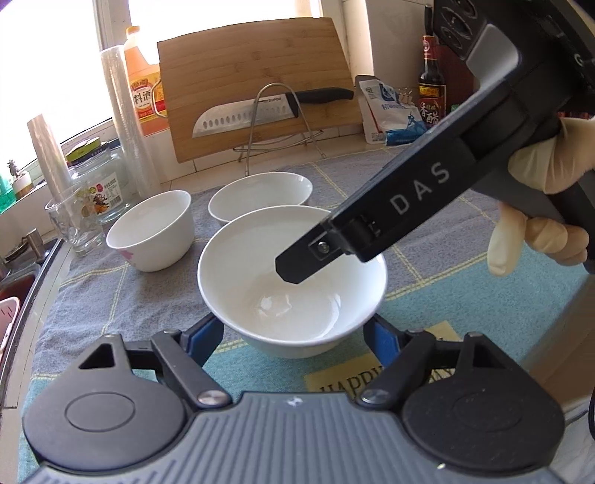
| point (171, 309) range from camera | 245 mm. |
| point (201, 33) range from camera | 382 mm. |
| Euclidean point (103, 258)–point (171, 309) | 183 mm. |
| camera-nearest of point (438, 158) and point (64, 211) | Point (438, 158). |
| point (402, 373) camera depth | 69 mm. |
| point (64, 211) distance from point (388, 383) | 439 mm. |
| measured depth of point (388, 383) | 65 mm. |
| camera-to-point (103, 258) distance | 330 mm. |
